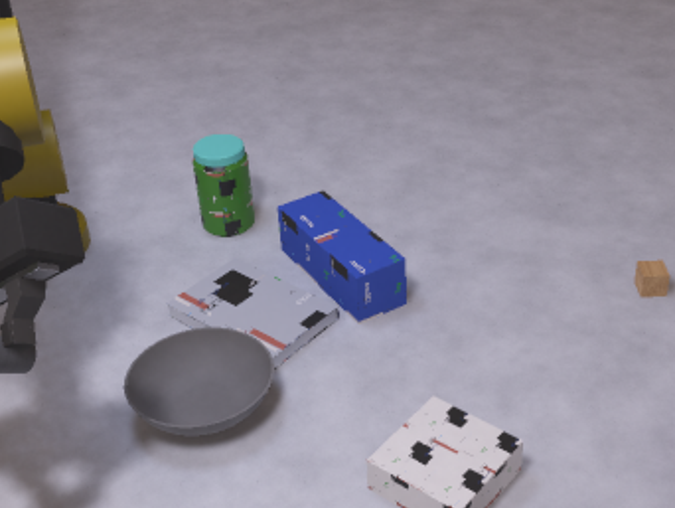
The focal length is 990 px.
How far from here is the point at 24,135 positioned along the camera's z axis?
83.7 cm

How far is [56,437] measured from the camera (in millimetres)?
1056

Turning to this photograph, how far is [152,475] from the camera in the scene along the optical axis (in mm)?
1004

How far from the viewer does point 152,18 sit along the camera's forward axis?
2.012m

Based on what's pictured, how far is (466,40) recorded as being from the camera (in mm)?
1861

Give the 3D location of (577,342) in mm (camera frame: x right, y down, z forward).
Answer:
(278, 103, 1131)

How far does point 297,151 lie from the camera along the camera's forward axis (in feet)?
5.044

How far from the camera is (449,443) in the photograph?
3.140 ft

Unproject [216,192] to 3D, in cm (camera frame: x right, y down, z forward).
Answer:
(-15.7, -8.0, 130.4)

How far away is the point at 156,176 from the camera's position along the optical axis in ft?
4.897

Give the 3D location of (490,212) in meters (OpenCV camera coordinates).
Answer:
(0.213, -0.058, 1.368)

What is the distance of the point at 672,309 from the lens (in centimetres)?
117.1
